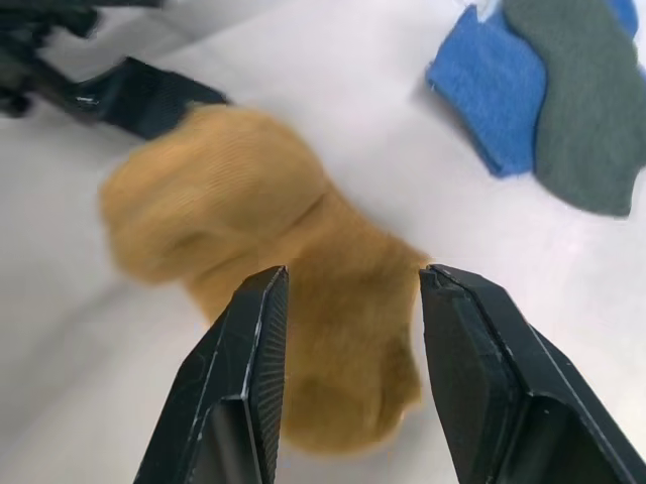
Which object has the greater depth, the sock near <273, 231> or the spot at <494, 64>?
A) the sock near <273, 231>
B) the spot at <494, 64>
B
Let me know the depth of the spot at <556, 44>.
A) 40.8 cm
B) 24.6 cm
B
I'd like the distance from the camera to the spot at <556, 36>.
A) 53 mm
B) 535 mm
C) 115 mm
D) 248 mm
D
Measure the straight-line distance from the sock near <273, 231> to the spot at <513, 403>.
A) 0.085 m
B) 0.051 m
A
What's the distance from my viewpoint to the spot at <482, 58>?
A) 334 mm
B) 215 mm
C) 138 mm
B
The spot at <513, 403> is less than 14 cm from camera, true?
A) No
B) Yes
B
